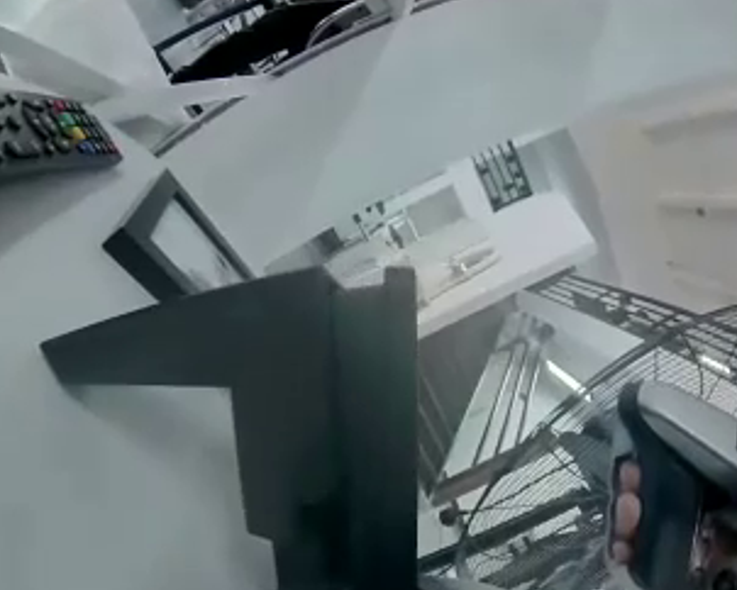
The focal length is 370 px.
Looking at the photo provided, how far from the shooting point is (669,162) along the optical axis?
414.0 cm

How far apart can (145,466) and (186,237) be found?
6.33 inches

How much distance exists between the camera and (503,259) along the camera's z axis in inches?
118.72

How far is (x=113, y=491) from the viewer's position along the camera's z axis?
9.0 cm

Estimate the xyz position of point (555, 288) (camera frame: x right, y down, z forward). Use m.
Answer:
(2.805, -0.185, 5.305)

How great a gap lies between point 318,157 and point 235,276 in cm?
31.3

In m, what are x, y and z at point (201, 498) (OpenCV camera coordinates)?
(-0.068, 0.077, 0.123)

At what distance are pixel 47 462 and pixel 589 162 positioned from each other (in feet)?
21.59

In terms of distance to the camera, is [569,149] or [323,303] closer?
[323,303]

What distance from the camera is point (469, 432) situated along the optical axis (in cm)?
348.6

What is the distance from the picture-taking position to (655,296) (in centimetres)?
435.0

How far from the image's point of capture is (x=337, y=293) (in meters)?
0.10

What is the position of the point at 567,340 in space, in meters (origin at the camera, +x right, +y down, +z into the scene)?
(2.427, 0.464, 4.169)

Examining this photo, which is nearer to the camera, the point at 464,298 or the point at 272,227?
the point at 272,227

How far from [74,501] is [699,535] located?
0.27 m

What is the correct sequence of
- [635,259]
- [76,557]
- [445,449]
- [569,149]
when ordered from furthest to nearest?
[569,149], [635,259], [445,449], [76,557]

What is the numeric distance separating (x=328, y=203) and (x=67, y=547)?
0.52 m

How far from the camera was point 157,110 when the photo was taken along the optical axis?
1.542 feet

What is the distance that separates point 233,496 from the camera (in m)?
0.14

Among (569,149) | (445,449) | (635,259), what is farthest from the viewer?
(569,149)

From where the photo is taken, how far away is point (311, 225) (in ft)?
1.82

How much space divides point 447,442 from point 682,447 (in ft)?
11.42

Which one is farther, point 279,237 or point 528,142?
point 528,142
